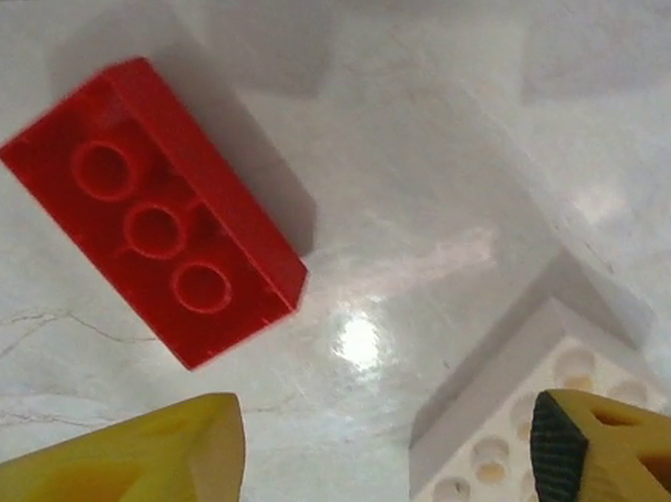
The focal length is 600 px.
The red lego seen at (121, 166) has a width of 4 centimetres.
The distance from the camera to the red lego seen at (121, 166) is 13 centimetres.
The estimated length of the red lego seen at (121, 166) is 6 centimetres.
